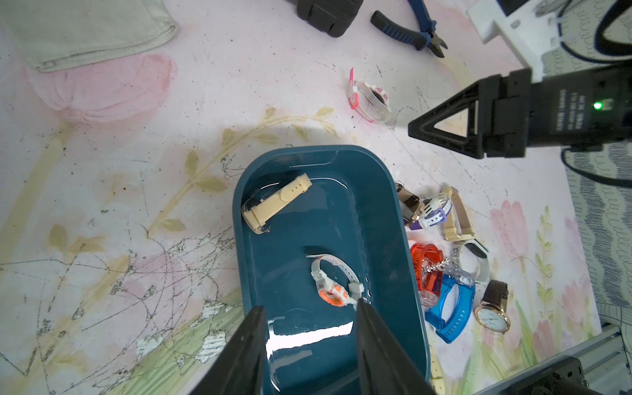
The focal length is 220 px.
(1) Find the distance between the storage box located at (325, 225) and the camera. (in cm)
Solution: 26.3 centimeters.
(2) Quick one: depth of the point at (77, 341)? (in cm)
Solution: 17.4 centimeters.
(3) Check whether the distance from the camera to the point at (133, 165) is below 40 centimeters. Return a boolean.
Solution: True
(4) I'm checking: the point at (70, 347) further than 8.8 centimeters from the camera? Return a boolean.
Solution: True
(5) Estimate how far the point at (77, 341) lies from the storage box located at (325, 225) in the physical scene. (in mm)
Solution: 232 millimeters.
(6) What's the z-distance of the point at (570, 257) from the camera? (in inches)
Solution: 18.2 inches.
